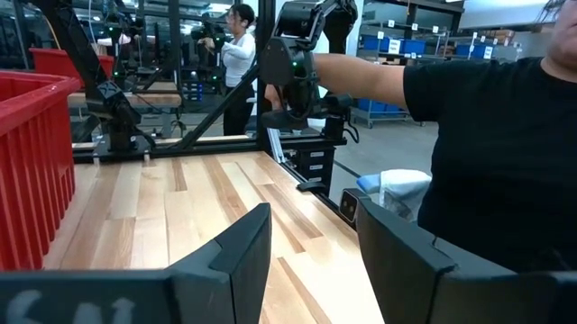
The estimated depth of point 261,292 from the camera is 83 mm.
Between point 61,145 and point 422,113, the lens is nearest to point 61,145.
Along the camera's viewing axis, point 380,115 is 5494 mm out.
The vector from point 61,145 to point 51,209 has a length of 107 mm.
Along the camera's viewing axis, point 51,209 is 387 mm out.
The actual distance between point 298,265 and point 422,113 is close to 391 mm.
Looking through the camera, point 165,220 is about 470 mm away.
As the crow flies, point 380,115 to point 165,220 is 5464 mm.
